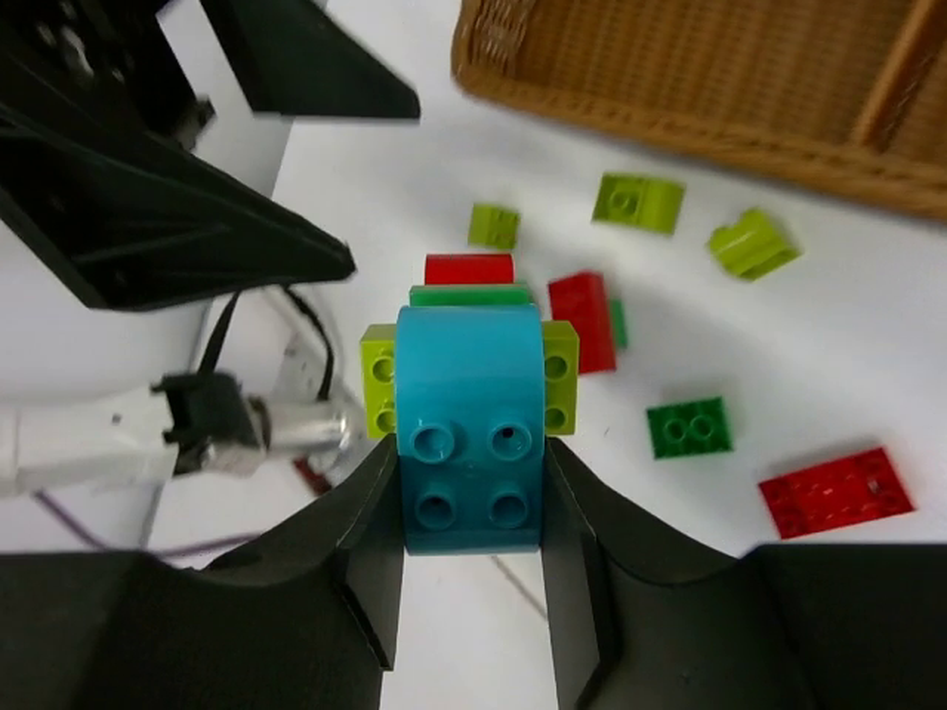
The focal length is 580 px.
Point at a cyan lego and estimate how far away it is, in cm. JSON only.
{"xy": [468, 383], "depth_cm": 12.4}
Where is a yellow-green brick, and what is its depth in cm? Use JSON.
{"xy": [560, 339], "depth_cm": 15.4}
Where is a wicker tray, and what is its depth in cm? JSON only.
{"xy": [820, 95], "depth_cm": 29.7}
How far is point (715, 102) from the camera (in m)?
0.332
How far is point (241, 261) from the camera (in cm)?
18.0
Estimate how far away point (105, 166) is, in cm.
14.7
